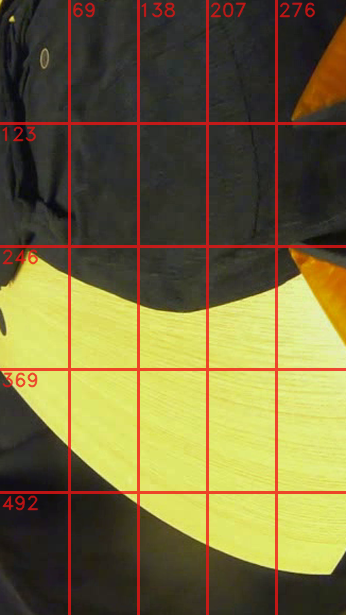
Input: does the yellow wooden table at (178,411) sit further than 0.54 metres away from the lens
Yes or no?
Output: no
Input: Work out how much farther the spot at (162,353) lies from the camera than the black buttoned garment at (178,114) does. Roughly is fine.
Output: 0.07 metres
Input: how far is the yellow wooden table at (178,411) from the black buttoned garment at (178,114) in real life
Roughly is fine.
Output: 0.19 metres
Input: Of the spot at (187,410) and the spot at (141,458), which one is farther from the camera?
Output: the spot at (141,458)
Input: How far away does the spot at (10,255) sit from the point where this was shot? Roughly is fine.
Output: 0.35 metres
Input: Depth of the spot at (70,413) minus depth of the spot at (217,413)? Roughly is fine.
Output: 0.17 metres
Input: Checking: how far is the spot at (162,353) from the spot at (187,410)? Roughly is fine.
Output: 0.04 metres
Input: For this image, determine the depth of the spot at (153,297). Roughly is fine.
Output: 0.21 metres
